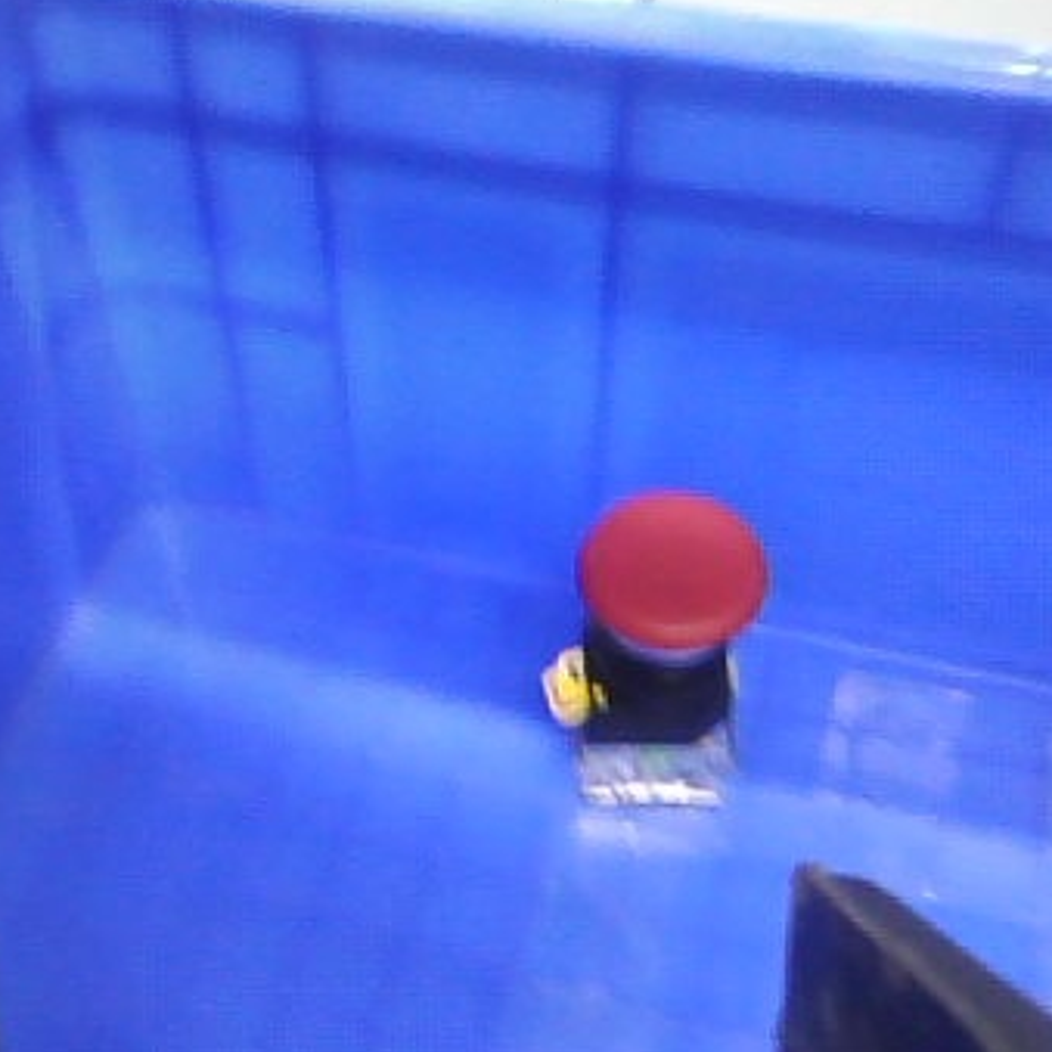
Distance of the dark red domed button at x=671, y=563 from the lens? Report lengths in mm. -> 312 mm
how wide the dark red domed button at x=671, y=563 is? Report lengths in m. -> 0.038 m
